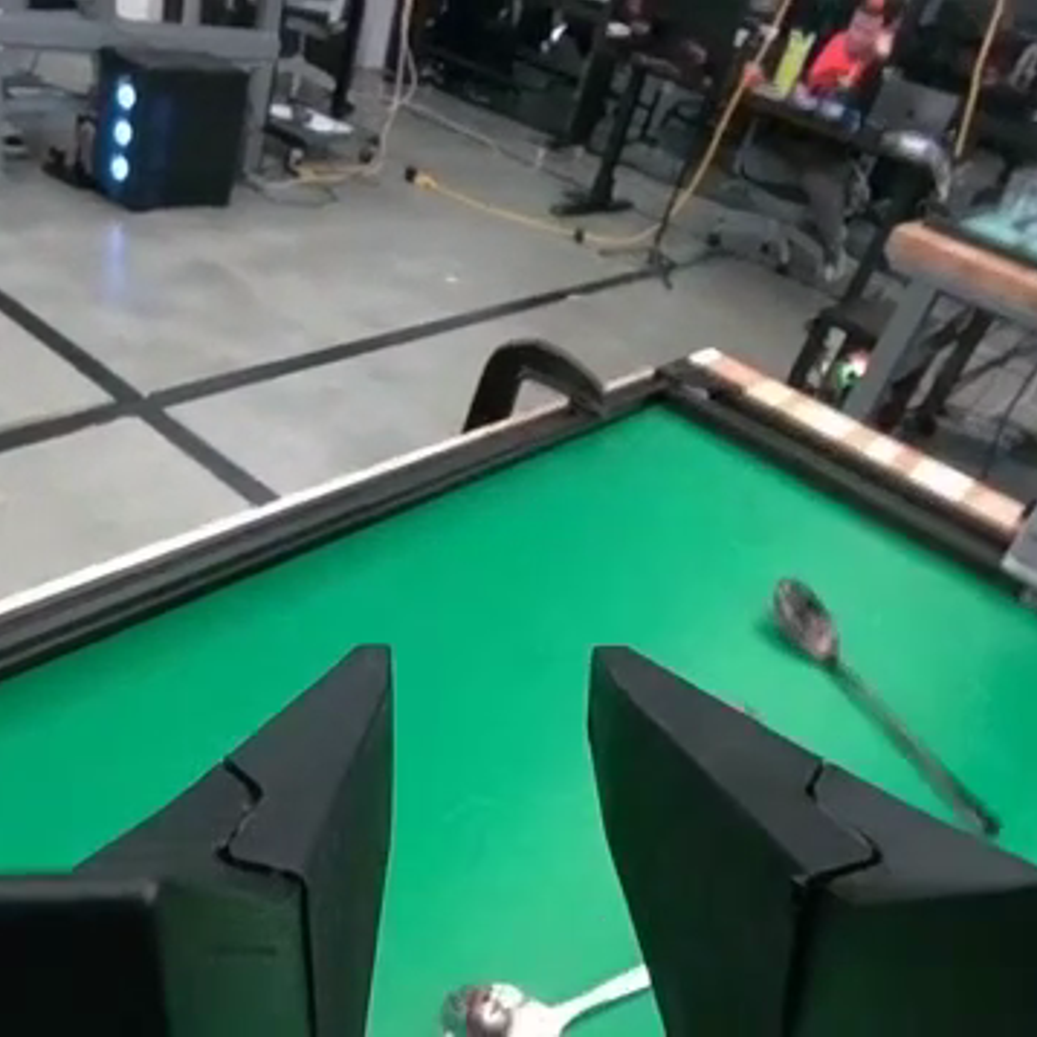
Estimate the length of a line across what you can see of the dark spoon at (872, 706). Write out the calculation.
Real span ≈ 14.7 cm
Endpoints: (777, 587), (956, 810)
Apparent span = sqrt((956 - 777)^2 + (810 - 587)^2) = 286 px
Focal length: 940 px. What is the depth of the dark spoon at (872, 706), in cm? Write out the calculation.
Distance = focal length * real span / apparent span = 940 * 14.7 / 286 = 48.3 cm
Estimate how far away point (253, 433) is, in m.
2.189
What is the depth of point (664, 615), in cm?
52.7
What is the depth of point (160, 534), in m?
1.799
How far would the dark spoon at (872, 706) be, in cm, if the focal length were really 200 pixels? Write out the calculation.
Distance = focal length * real span / apparent span = 200 * 14.7 / 286 = 10.3 cm
